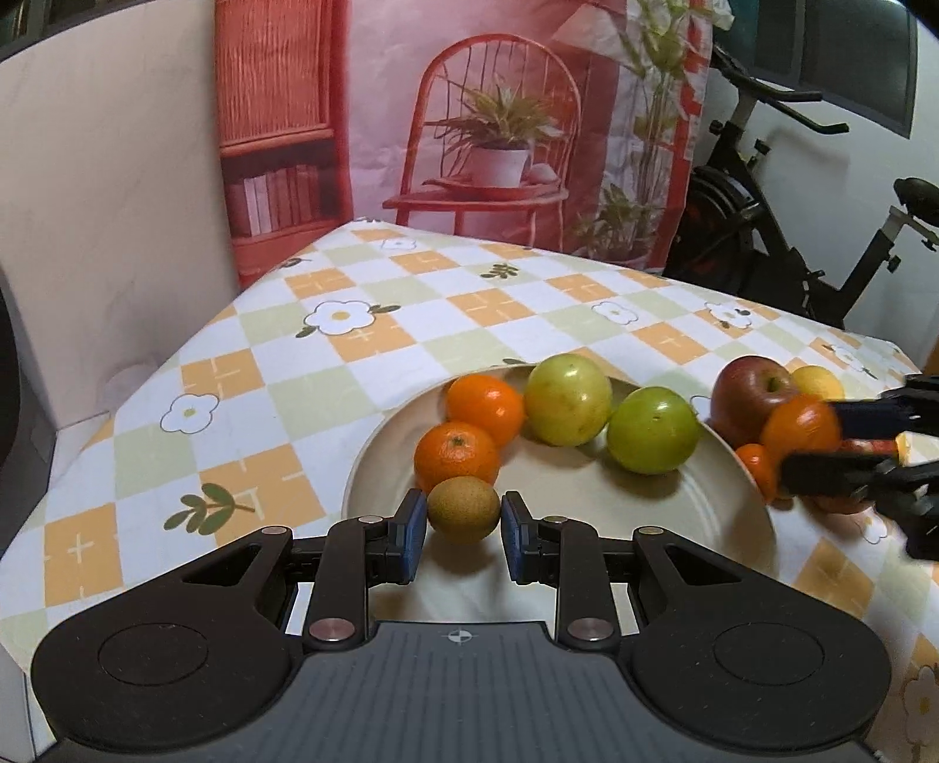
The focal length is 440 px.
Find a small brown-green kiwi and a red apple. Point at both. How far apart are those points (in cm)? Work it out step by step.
Small brown-green kiwi: at (461, 504), depth ~ 15.2 cm
Red apple: at (751, 385), depth ~ 21.2 cm
Offset in the image plane ~ 17.2 cm
Depth offset = 21.2 - 15.2 = 6.0 cm
Distance = sqrt(offset in the image plane**2 + depth offset**2) = sqrt(17.2**2 + 6.0**2) = 18.2 cm
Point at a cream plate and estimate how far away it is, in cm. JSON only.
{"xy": [709, 502], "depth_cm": 19.9}
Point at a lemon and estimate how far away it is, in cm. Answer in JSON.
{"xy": [813, 380], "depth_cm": 22.6}
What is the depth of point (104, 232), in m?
0.68
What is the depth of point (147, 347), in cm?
88.8
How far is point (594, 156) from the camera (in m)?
0.91
